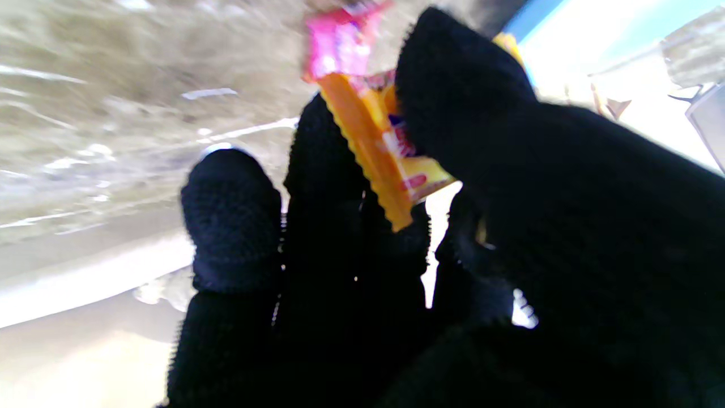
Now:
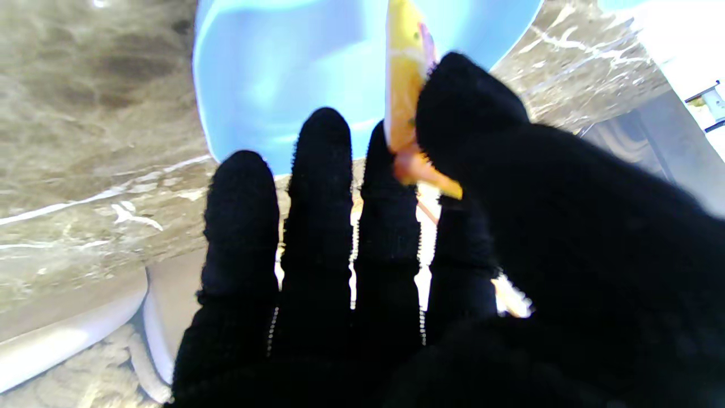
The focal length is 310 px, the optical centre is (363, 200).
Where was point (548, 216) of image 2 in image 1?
on the gripper
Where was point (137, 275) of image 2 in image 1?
hidden
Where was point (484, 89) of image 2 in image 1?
on the gripper
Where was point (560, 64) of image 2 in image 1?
out of view
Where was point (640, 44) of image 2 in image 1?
out of view
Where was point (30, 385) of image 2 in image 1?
hidden
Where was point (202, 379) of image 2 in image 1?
on the gripper
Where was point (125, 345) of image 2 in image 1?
hidden
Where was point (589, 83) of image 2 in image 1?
out of view
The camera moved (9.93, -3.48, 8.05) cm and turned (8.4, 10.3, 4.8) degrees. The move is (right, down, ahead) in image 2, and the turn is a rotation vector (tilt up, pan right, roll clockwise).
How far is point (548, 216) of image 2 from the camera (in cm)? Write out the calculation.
In image 1: it moves with the camera, so can't triangulate
Estimated depth ≈ 4.9 cm
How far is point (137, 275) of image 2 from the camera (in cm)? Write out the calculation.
In image 1: hidden, so can't triangulate
Estimated depth ≈ 33.2 cm
